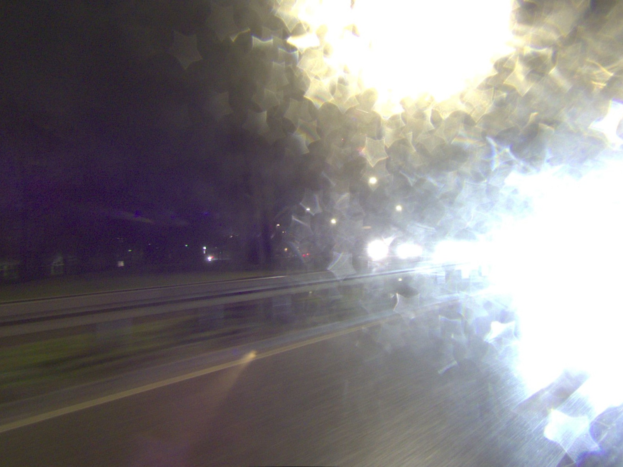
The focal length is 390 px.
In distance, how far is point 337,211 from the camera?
8.96m

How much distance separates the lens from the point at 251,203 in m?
20.6

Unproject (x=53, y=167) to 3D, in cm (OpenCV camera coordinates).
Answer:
(-4150, -1020, 6042)

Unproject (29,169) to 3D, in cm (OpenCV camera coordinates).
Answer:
(-4279, -929, 5690)

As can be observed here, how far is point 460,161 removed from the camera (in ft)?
266

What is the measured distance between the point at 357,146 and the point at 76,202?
5881 centimetres

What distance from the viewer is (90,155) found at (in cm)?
6563

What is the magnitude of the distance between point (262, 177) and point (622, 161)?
47.6 metres

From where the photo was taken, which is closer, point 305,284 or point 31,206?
point 305,284

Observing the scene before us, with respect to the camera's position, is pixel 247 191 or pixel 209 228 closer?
pixel 247 191

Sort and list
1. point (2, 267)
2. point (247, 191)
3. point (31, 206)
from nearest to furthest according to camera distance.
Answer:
1. point (247, 191)
2. point (31, 206)
3. point (2, 267)

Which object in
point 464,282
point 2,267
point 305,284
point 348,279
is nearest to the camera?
point 305,284

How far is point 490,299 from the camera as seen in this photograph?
8.95 meters

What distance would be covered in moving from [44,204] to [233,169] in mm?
39986

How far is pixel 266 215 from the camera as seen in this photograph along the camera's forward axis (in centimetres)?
2256

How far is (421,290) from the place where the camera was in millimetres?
8782

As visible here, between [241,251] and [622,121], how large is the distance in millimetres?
71329

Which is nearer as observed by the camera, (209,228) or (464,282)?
(464,282)

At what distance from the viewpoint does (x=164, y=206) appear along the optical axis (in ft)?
209

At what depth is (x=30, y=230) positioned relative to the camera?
52.1 metres

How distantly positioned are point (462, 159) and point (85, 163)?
72285 mm

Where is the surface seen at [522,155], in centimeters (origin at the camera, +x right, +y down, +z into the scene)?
(4123, -1482, 7727)

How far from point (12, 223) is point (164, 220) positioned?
20.7 metres
